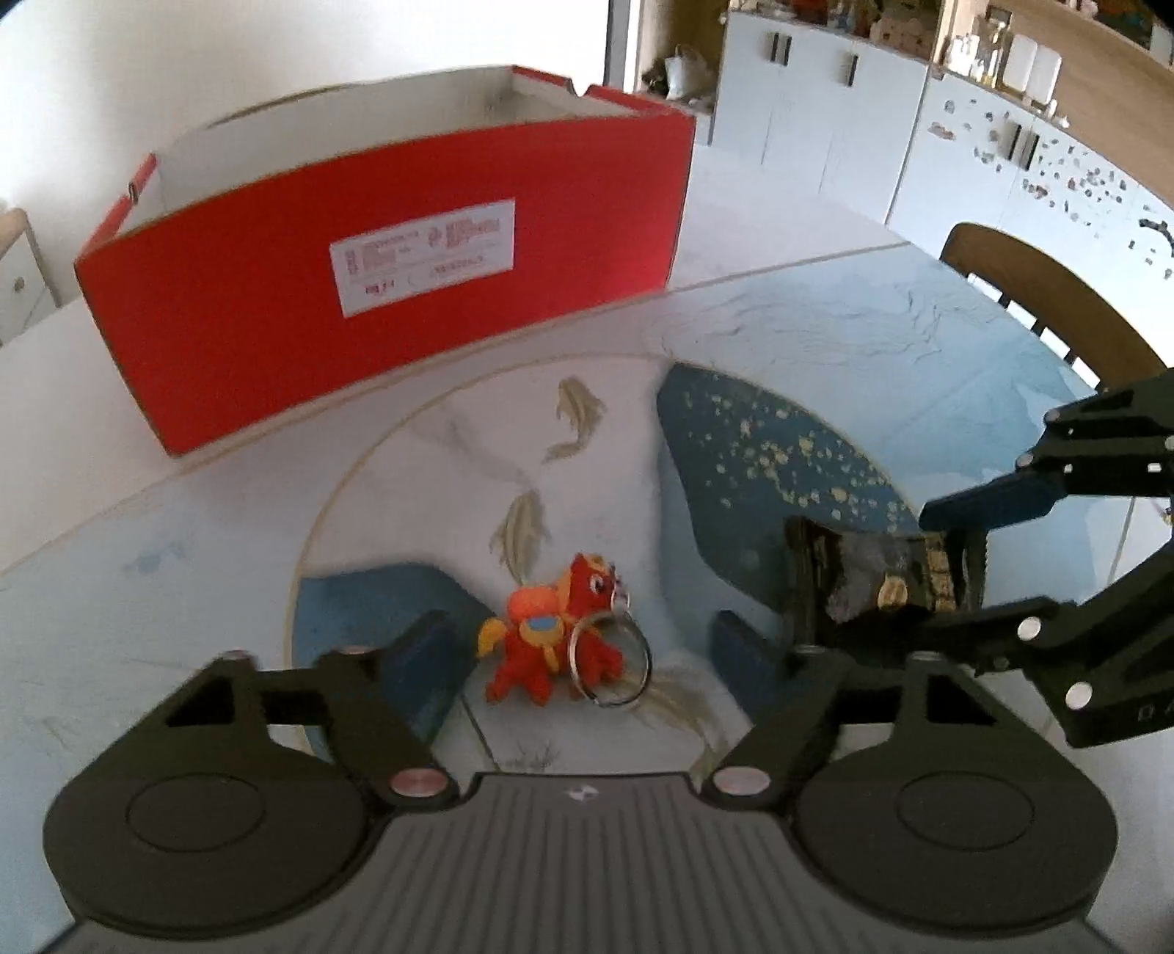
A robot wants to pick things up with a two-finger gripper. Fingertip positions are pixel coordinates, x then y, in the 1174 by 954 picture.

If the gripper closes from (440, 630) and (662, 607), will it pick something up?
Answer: Yes

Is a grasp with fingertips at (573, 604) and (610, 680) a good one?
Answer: No

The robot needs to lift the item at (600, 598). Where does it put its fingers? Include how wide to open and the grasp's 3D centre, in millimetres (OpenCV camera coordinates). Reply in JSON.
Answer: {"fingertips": [[547, 545], [628, 752]], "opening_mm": 73, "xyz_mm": [1, 46, 161]}

